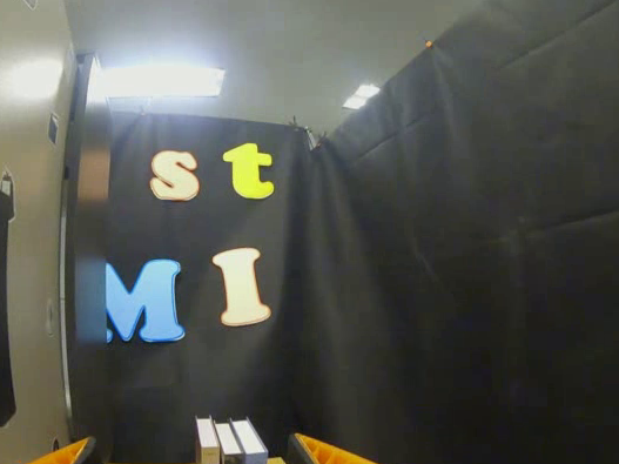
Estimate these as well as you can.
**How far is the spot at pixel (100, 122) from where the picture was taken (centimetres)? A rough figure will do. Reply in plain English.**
From the viewpoint of this photo, the spot at pixel (100, 122) is 57 centimetres away.

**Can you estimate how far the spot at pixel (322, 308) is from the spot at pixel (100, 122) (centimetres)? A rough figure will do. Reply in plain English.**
The distance of the spot at pixel (100, 122) from the spot at pixel (322, 308) is about 89 centimetres.

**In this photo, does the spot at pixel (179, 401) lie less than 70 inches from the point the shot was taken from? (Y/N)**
Y.

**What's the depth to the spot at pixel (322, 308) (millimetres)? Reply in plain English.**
The spot at pixel (322, 308) lies at roughly 1187 millimetres from the camera.

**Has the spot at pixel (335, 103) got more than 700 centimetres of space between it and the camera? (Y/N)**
N.

